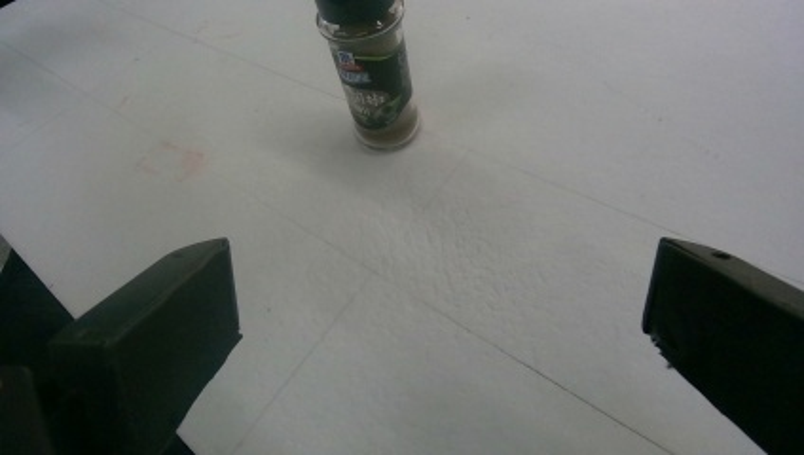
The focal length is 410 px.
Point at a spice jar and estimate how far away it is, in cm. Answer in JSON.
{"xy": [359, 23], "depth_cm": 18.1}
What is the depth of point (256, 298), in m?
0.210
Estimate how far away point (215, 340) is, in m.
0.081
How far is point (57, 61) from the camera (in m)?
0.366
